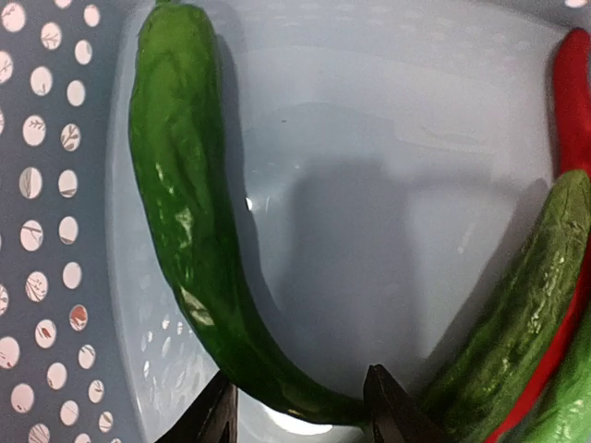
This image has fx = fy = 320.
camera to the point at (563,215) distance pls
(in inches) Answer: From the lens, the point at (563,215) is about 3 in away.
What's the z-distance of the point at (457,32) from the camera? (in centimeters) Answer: The point at (457,32) lies at roughly 9 cm from the camera.
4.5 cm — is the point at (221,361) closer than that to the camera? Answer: No
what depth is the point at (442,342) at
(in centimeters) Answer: Relative to the camera, the point at (442,342) sits at a depth of 10 cm.
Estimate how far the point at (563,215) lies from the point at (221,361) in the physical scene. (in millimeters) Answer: The 3D distance between the point at (221,361) and the point at (563,215) comes to 112 mm.
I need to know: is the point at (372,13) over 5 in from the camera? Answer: No
